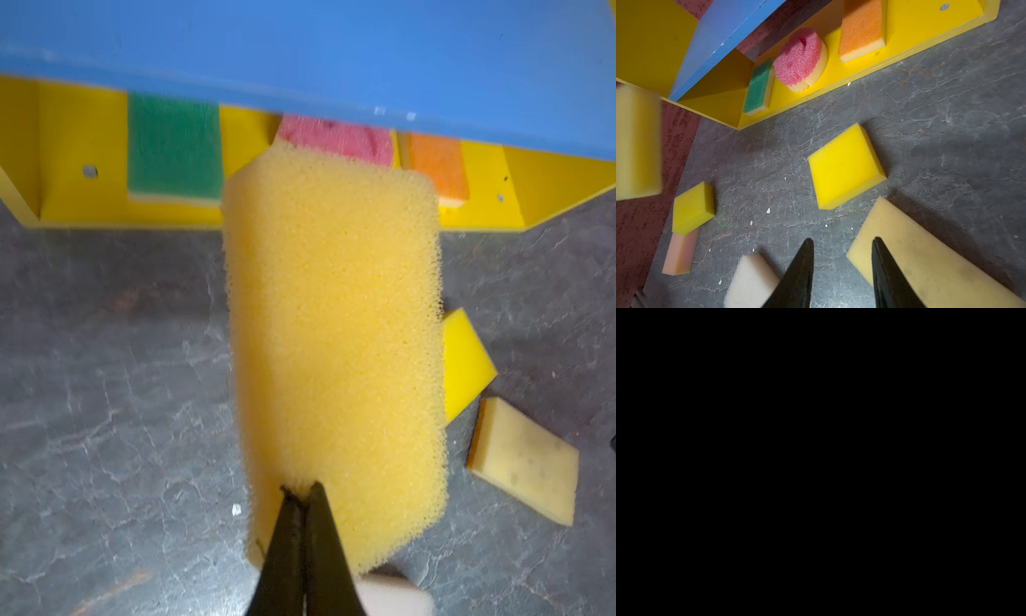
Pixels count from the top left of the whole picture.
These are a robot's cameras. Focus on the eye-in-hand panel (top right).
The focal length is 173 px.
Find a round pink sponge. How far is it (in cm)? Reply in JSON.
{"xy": [796, 58], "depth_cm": 29.0}
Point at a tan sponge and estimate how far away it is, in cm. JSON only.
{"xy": [916, 253], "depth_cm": 14.5}
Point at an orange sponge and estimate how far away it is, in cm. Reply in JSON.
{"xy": [862, 26], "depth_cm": 25.0}
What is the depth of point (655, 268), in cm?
48.9
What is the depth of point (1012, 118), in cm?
15.3
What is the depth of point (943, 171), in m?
0.170
